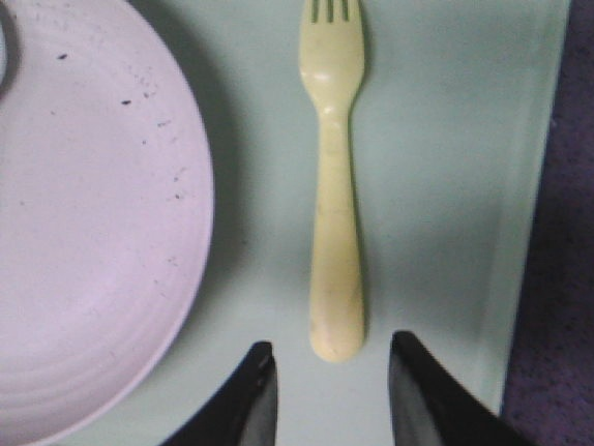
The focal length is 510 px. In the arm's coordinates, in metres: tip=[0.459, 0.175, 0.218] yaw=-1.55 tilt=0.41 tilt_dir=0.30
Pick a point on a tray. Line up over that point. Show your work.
Tray: pixel (453, 103)
Going straight down, the gripper lands at: (366, 323)
Gap right in the picture ≈ 0.038 m
Gap up in the picture ≈ 0.087 m
Picture right, in the arm's axes = (cos(yaw), sin(yaw)) = (cos(-1.55), sin(-1.55)) = (0.021, -1.000)
Picture up, in the arm's axes = (-sin(yaw), cos(yaw)) = (1.000, 0.021)
Move = gap right · picture right + gap up · picture up = 0.038 · (0.021, -1.000) + 0.087 · (1.000, 0.021) = (0.088, -0.036) m
New position = tip + move = (0.459, 0.175) + (0.088, -0.036) = (0.547, 0.139) m
Distance to move = √(0.088² + (-0.036)²) = 0.095 m
Lined up already (within 0.02 m)? 0.095 ≥ 0.02, so no
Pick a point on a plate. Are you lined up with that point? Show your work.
Plate: pixel (107, 199)
Going straight down, the gripper lands at: (366, 323)
Gap right in the picture ≈ -0.105 m
Gap up in the picture ≈ 0.053 m
Picture right, in the arm's axes = (cos(yaw), sin(yaw)) = (cos(-1.55), sin(-1.55)) = (0.021, -1.000)
Picture up, in the arm's axes = (-sin(yaw), cos(yaw)) = (1.000, 0.021)
Move = gap right · picture right + gap up · picture up = -0.105 · (0.021, -1.000) + 0.053 · (1.000, 0.021) = (0.051, 0.106) m
New position = tip + move = (0.459, 0.175) + (0.051, 0.106) = (0.510, 0.281) m
Distance to move = √(0.051² + 0.106²) = 0.118 m
Lined up (within 0.02 m)? 0.118 ≥ 0.02, so no
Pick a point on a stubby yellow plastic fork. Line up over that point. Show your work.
Stubby yellow plastic fork: pixel (332, 62)
Going straight down, the gripper lands at: (366, 323)
Gap right in the picture ≈ -0.010 m
Gap up in the picture ≈ 0.104 m
Picture right, in the arm's axes = (cos(yaw), sin(yaw)) = (cos(-1.55), sin(-1.55)) = (0.021, -1.000)
Picture up, in the arm's axes = (-sin(yaw), cos(yaw)) = (1.000, 0.021)
Move = gap right · picture right + gap up · picture up = -0.010 · (0.021, -1.000) + 0.104 · (1.000, 0.021) = (0.104, 0.012) m
New position = tip + move = (0.459, 0.175) + (0.104, 0.012) = (0.563, 0.187) m
Distance to move = √(0.104² + 0.012²) = 0.105 m
Lined up already (within 0.02 m)? 0.105 ≥ 0.02, so no
